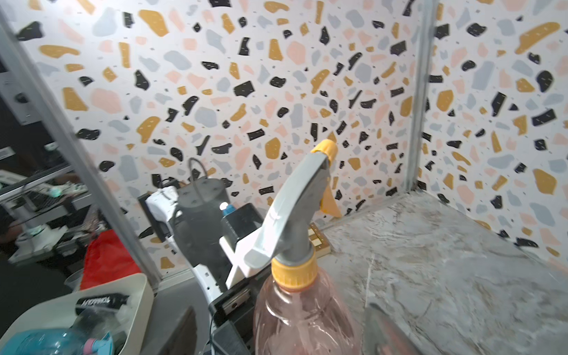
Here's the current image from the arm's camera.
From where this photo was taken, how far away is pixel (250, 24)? 0.604 meters
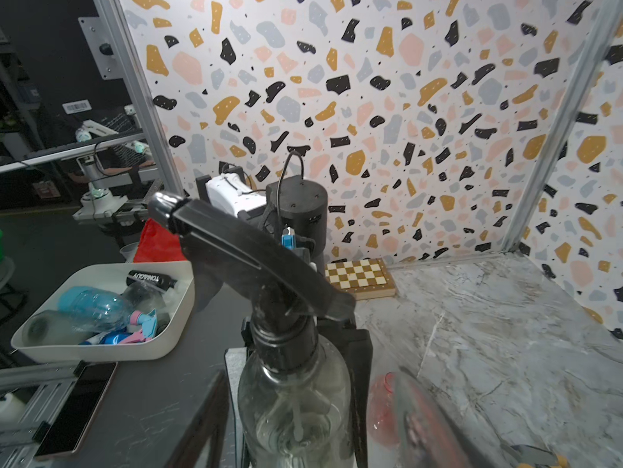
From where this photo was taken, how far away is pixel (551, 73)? 0.630 meters
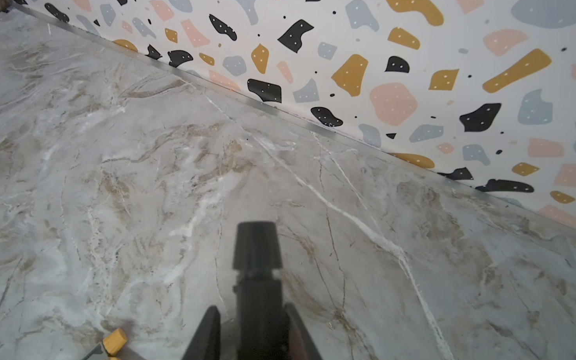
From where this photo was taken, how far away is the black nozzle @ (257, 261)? 0.079 meters
